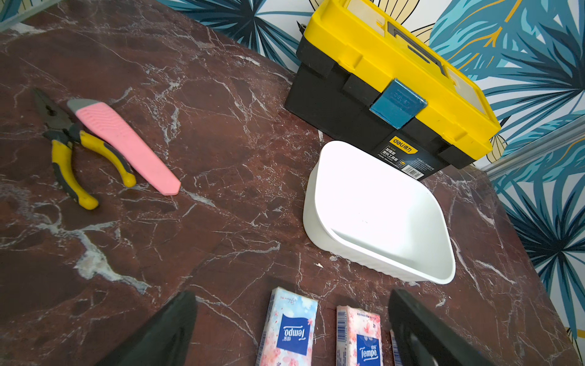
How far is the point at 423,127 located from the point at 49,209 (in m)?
0.49

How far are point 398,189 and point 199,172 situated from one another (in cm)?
32.8

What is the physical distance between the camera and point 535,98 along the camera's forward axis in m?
0.54

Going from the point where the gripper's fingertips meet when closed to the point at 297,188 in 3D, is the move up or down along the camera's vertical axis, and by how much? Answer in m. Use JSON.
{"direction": "up", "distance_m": 0.040}

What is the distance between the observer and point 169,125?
294mm

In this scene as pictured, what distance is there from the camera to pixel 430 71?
1.050 feet

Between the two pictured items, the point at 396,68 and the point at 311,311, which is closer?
the point at 311,311

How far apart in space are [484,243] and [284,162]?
525 millimetres

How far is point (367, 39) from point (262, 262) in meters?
0.32

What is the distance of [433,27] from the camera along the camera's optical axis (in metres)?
0.44

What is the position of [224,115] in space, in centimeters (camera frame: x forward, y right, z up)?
(34.4, -11.4, 10.4)

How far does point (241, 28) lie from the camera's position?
0.46 meters

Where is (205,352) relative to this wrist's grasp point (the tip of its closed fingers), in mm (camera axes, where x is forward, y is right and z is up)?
(103, -84, -104)

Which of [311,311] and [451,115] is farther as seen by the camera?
[451,115]

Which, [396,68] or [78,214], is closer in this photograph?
[78,214]

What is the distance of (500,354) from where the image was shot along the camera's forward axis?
350mm

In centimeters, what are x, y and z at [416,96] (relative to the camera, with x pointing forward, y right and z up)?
(31.1, 18.9, 12.2)

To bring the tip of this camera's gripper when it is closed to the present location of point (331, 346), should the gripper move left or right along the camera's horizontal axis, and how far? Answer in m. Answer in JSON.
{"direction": "right", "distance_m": 0.047}

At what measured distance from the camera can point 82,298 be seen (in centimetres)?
18.1

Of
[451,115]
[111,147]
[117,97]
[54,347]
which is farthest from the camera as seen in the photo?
[451,115]

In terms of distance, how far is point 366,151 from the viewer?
1.403 ft

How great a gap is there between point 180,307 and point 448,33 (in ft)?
2.08

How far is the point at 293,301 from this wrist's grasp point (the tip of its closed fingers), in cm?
14.9

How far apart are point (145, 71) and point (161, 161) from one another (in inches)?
6.30

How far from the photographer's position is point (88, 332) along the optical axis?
0.17 m

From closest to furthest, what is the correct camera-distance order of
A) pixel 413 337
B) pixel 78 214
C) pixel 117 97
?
pixel 413 337 → pixel 78 214 → pixel 117 97

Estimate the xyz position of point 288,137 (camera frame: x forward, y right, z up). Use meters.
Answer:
(0.384, -0.006, 0.078)
